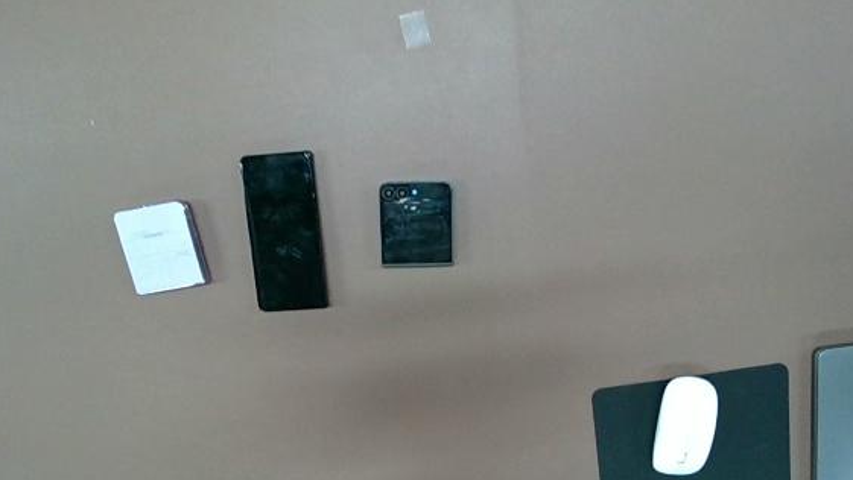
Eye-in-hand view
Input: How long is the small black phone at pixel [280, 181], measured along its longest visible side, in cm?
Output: Around 15.4 cm long.
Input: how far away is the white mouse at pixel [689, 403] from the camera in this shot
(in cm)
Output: The camera is 60.9 cm from the white mouse at pixel [689, 403].
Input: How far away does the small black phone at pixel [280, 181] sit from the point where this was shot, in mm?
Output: 575 mm from the camera.
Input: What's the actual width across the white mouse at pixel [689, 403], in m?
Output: Somewhere near 0.057 m.
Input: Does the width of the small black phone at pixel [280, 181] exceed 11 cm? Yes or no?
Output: No
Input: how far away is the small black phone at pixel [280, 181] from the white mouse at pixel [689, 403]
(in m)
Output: Just about 0.473 m.
